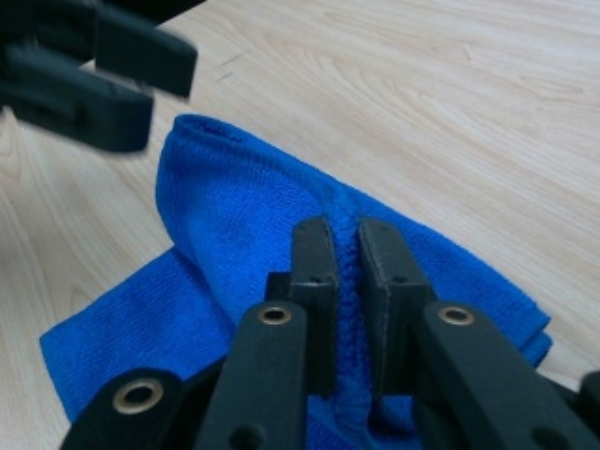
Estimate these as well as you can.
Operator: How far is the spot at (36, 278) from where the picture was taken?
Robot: The depth is 9.1 inches.
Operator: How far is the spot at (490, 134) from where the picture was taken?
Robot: The depth is 8.9 inches.
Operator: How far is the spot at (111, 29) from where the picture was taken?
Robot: The depth is 6.4 inches.
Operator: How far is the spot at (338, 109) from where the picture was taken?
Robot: The depth is 10.7 inches.
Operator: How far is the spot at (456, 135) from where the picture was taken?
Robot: The depth is 9.1 inches.
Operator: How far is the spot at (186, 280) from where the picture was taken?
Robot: The depth is 7.5 inches.
